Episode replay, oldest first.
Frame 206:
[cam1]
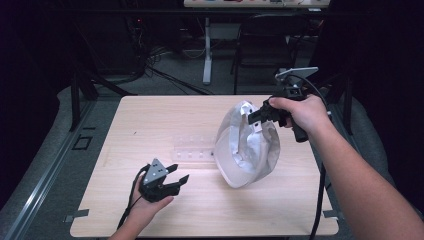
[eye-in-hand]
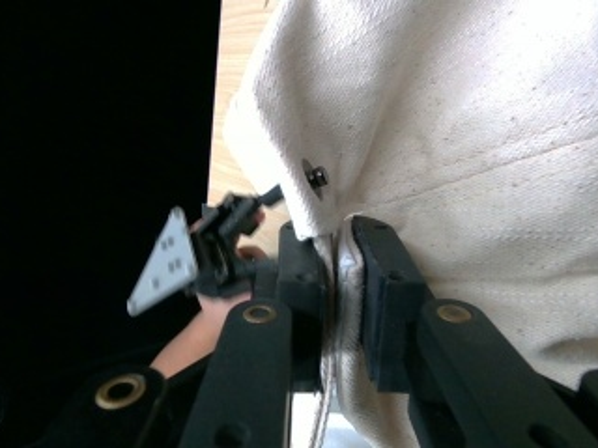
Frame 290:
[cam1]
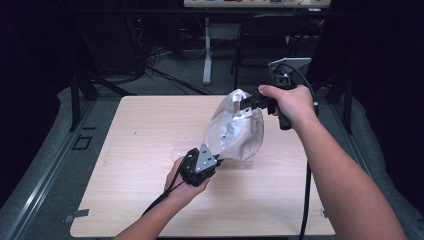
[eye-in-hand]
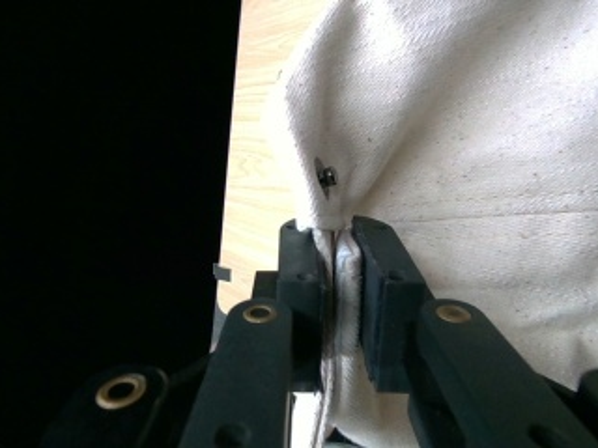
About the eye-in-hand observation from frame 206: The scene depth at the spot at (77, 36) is 87.1 centimeters.
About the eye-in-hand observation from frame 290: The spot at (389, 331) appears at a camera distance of 8.1 centimeters.
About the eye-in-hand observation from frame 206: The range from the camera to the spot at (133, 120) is 98.6 centimeters.
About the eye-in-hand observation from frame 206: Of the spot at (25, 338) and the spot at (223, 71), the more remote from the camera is the spot at (25, 338).
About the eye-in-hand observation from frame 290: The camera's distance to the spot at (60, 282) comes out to 88.8 centimeters.
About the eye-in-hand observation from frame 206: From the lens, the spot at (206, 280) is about 37.1 centimeters away.
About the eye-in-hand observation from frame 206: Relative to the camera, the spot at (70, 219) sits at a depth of 95.5 centimeters.
